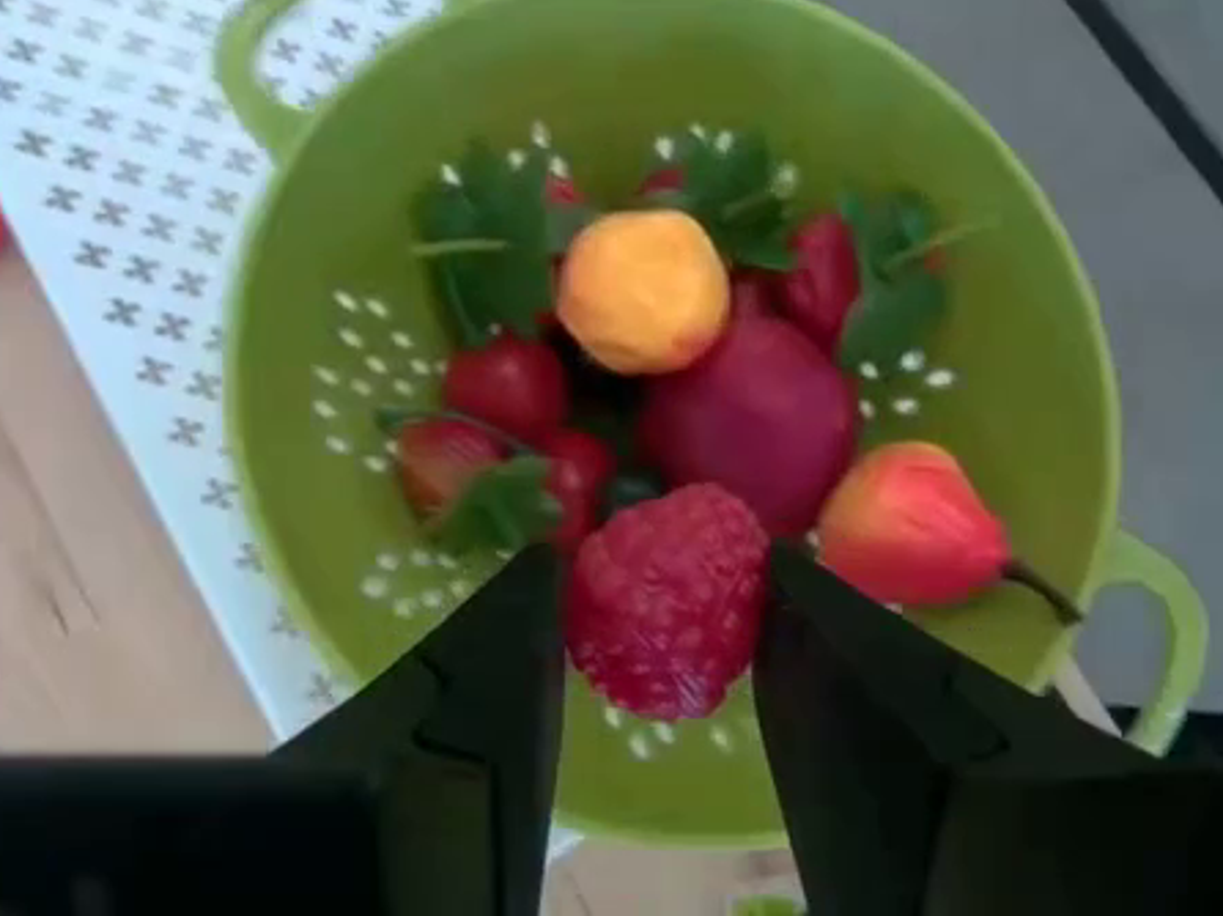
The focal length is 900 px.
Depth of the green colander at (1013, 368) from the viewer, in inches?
about 6.6 inches
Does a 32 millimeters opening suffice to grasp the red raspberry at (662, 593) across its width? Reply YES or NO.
YES
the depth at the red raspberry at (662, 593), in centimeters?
about 9.0 centimeters
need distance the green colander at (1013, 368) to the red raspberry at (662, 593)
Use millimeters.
about 111 millimeters
